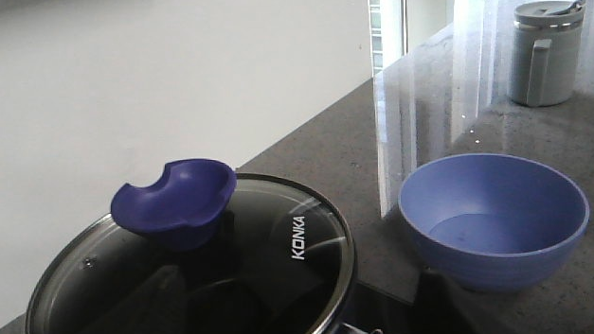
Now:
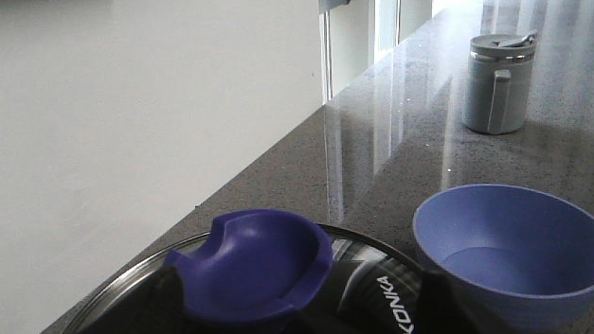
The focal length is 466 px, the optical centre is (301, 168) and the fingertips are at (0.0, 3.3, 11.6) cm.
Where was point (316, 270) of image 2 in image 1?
[217, 201]
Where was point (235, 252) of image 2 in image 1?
[171, 188]
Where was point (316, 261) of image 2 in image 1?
[218, 195]
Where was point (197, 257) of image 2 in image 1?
[145, 190]
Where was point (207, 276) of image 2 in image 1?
[147, 203]
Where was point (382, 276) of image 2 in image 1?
[300, 216]
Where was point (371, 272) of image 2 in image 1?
[298, 214]
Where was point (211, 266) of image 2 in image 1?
[154, 197]
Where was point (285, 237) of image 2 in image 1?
[207, 179]
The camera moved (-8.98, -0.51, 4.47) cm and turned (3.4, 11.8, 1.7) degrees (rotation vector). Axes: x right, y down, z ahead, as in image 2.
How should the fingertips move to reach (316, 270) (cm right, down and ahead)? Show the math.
Match in image 1: (217, 201)
Lens distortion: small
Without the rotation = (217, 201) rotated by (-3.4, -11.8, -1.7) degrees = (113, 236)
Shift in x = 113 - 316 = -203 px
Pixels from centre = 113 - 301 = -188 px
Depth = (focal length * move right - pixels from centre * move ahead) / shift = (466 * (-8.98) - (-188) * 4.47) / (-203) = (-4184.68 - (-840.36)) / (-203) = -3344.32 / (-203) = 16.5 cm
Right of the camera = (x - centre x) * depth / focal length = (316 - 301) * 16.5 / 466 = 0.5 cm
Down from the camera = (y - centre y) * depth / focal length = (270 - 168) * 16.5 / 466 = 3.6 cm
Offset = (right, down, depth) - fingertips = (0.5, 3.6, 16.5) - (0.0, 3.3, 11.6) = (0.5, 0.3, 4.9) cm
Between the fingers? no
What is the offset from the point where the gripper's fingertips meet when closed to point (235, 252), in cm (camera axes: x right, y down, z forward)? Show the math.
Match in image 1: (171, 188)
Lens distortion: small
Without the rotation = (171, 188) rotated by (-3.4, -11.8, -1.7) degrees = (60, 225)
Shift in x = 60 - 235 = -175 px
Pixels from centre = 60 - 301 = -241 px
Depth = (focal length * move right - pixels from centre * move ahead) / shift = (466 * (-8.98) - (-241) * 4.47) / (-175) = (-4184.68 - (-1077.27)) / (-175) = -3107.41 / (-175) = 17.8 cm
Right of the camera = (x - centre x) * depth / focal length = (235 - 301) * 17.8 / 466 = -2.5 cm
Down from the camera = (y - centre y) * depth / focal length = (252 - 168) * 17.8 / 466 = 3.2 cm
Offset = (right, down, depth) - fingertips = (-2.5, 3.2, 17.8) - (0.0, 3.3, 11.6) = (-2.5, -0.1, 6.2) cm
Between the fingers? no
